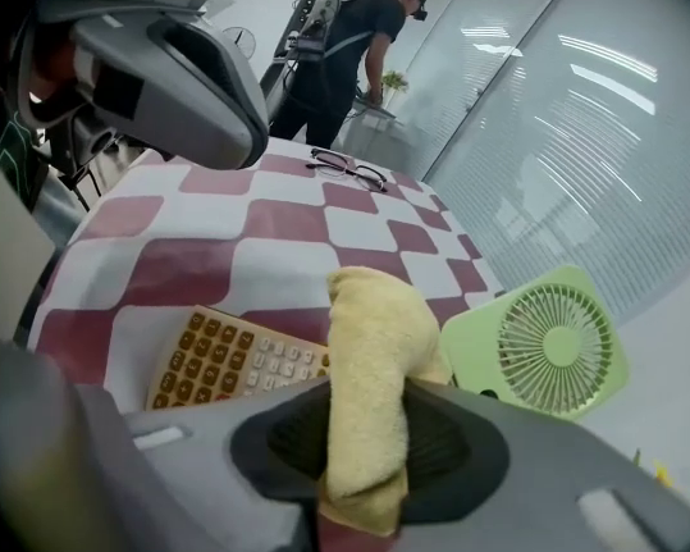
Guess how far the folded yellow cloth is from the lens. In centimeters, please. Format: JSON
Answer: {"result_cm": 8.7}
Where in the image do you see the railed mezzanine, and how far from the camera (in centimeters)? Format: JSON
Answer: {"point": null, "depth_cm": null}
Tell me the distance from the viewpoint to the surface at [314, 433]. In centimeters, please. Format: JSON
Answer: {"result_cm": 7.8}
